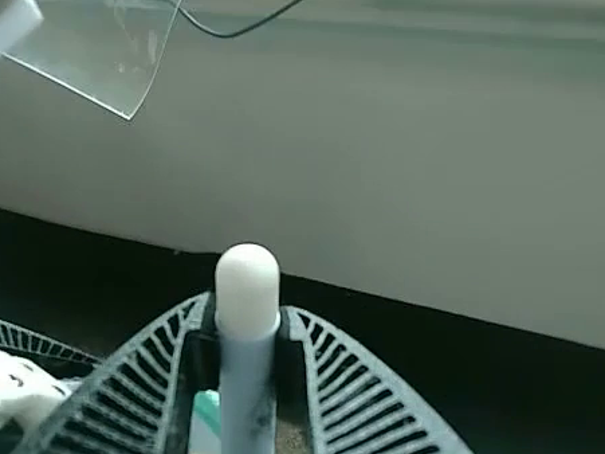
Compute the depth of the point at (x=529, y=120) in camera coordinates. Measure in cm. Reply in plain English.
Approximately 40.1 cm.

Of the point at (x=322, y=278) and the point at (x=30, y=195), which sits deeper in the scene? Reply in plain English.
The point at (x=30, y=195), by depth.

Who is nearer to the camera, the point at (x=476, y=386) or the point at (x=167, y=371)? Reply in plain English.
Looks like the point at (x=167, y=371).

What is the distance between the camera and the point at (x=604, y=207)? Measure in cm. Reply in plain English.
Approximately 41.3 cm.

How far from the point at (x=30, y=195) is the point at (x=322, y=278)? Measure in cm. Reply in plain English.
roughly 35.2 cm

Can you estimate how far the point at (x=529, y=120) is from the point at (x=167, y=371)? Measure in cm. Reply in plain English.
approx 35.1 cm

